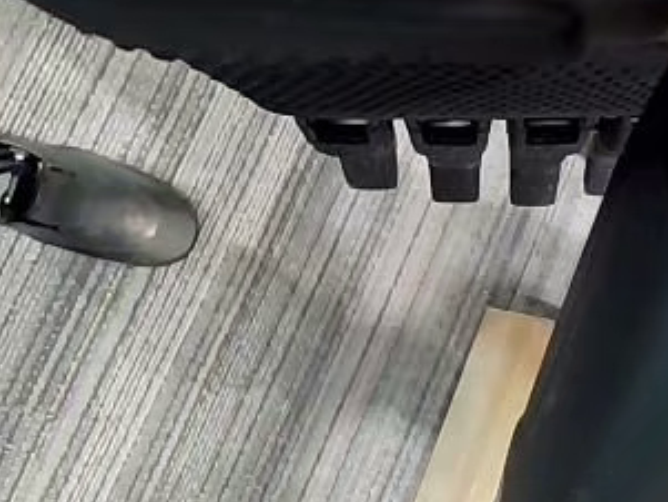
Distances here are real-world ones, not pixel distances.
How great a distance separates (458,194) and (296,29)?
0.532 feet

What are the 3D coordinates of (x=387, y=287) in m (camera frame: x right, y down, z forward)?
(0.047, 0.033, 0.608)

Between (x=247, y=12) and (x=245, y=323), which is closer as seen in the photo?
(x=247, y=12)

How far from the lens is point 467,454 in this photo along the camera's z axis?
58.9 centimetres

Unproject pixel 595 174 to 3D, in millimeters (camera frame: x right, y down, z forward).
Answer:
(70, -21, 172)

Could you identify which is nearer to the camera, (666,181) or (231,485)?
(666,181)

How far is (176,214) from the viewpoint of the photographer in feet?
1.815

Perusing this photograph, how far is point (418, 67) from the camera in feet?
0.286

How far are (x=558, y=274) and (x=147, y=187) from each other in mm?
380

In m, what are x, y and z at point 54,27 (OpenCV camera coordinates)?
(-0.188, -0.155, 0.532)

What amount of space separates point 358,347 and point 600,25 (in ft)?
1.826

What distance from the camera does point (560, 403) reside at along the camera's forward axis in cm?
9.0

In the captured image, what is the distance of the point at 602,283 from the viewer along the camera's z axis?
78 mm

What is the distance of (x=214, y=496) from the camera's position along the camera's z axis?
1.936ft

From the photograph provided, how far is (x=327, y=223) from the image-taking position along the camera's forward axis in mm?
590

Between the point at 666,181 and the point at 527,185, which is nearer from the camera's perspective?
the point at 666,181

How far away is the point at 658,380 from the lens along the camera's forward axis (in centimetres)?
7.4

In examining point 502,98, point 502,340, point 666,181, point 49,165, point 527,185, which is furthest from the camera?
point 502,340

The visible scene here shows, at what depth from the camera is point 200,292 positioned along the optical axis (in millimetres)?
575

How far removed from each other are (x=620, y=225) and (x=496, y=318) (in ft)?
1.864

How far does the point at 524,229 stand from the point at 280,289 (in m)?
0.238

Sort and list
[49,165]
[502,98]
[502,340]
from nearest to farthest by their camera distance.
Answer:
[502,98] < [49,165] < [502,340]
